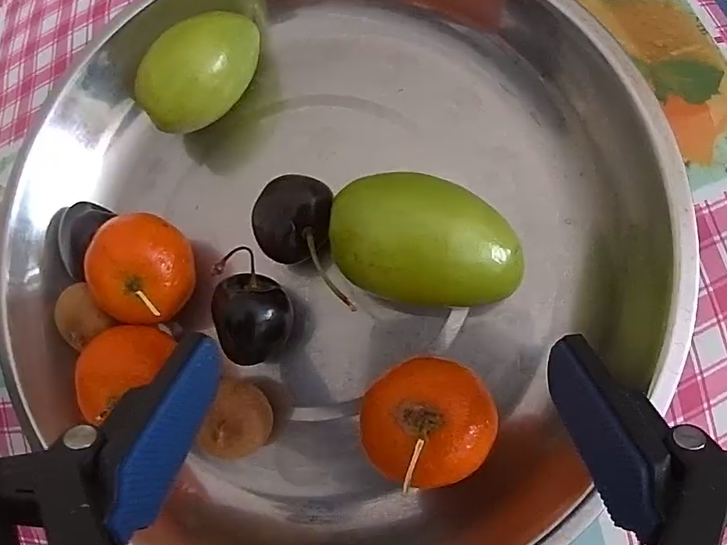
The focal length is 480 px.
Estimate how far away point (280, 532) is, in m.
0.12
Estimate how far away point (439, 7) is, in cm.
16.7
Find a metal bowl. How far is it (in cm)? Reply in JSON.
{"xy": [411, 48], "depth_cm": 17.4}
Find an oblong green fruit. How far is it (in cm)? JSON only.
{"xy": [411, 238], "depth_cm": 12.1}
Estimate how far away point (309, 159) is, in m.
0.17
